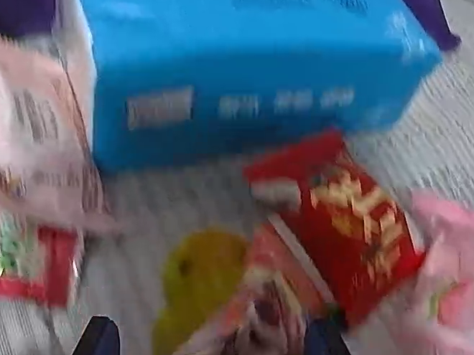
With x increasing rightward in the image, would sorting the list [the pink packet at (41,175), the red packet at (352,230)] by ascending x leave it unchanged?
Yes.

Which way, right or left, should the view swing so the shot moves off the pink packet at (41,175) and onto the red packet at (352,230)?
Right.

